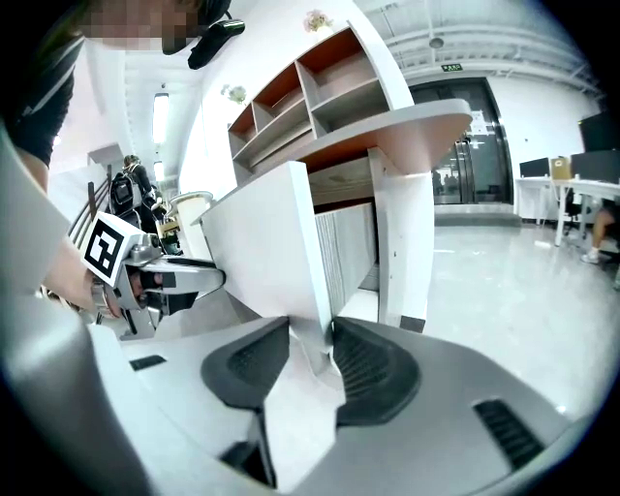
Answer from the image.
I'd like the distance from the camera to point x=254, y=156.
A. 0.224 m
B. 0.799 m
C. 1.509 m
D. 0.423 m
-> D. 0.423 m
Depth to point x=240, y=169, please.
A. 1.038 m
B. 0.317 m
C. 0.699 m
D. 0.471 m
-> D. 0.471 m
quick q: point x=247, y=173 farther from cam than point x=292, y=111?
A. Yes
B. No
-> A. Yes
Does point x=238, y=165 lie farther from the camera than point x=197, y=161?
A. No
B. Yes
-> A. No
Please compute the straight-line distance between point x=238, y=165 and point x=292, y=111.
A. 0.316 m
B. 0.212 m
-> A. 0.316 m
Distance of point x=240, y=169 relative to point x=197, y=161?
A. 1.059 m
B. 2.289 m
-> A. 1.059 m
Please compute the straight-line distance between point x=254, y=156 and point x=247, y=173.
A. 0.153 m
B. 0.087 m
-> B. 0.087 m
